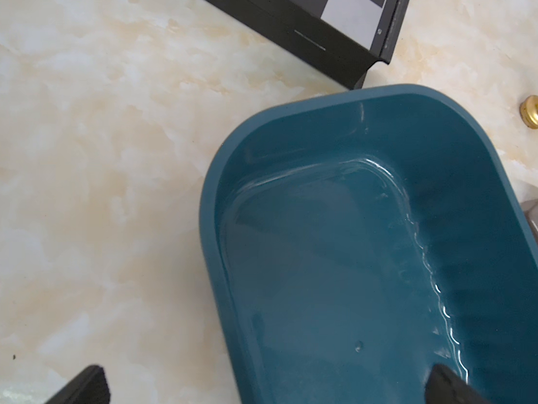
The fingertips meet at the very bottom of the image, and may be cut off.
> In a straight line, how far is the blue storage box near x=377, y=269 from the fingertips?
13.5 cm.
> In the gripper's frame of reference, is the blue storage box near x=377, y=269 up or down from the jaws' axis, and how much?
Down by 4.4 cm.
